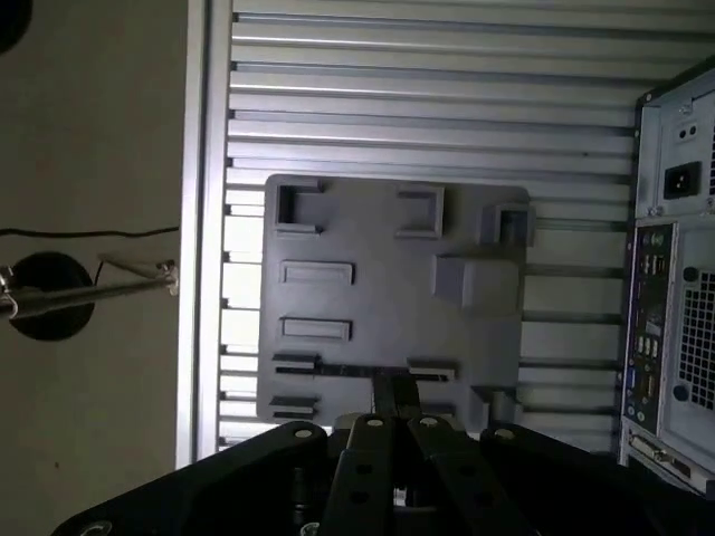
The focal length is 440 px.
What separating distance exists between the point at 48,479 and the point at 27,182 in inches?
31.16

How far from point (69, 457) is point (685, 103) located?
1.449 meters

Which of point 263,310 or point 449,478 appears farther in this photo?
point 263,310

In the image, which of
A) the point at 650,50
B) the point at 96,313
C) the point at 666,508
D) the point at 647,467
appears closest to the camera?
the point at 666,508

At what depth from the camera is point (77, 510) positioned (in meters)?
1.170

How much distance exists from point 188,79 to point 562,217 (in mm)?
332

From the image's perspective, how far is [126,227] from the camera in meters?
1.147

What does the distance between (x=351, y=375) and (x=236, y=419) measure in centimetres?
10.8

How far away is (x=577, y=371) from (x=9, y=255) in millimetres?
1366

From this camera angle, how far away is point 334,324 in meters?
0.357

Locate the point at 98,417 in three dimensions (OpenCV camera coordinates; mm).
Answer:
(-684, 381, 1152)

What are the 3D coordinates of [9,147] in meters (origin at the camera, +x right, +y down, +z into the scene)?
(-0.916, -0.328, 1.146)

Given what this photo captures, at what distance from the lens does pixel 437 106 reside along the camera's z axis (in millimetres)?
363

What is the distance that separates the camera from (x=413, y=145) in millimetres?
365

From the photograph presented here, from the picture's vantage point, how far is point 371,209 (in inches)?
14.20

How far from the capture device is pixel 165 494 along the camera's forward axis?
0.084m

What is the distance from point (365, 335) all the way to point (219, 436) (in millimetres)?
155

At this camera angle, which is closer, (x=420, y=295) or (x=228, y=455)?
(x=228, y=455)

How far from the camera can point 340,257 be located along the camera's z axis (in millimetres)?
361

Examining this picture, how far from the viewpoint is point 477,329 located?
365mm

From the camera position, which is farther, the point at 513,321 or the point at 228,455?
the point at 513,321

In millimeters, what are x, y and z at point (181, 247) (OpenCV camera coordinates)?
(-148, -21, 370)

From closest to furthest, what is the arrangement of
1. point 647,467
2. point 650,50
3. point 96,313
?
point 647,467 → point 650,50 → point 96,313
